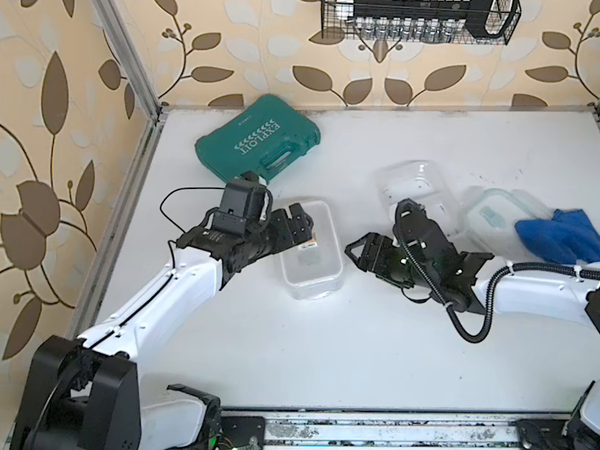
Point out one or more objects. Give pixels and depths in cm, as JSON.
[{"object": "black socket set holder", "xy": [413, 10], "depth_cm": 86.4}, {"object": "aluminium front rail", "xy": [294, 445], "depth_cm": 76.3}]
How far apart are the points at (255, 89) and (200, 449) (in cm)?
79.9
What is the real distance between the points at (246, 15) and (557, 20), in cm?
69.8
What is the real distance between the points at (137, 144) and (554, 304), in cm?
105.7
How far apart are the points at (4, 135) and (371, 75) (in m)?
0.762
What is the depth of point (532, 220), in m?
0.994
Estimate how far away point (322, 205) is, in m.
0.953
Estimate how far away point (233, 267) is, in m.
0.620
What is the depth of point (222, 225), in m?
0.673
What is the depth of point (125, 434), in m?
0.430
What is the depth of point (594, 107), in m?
1.261
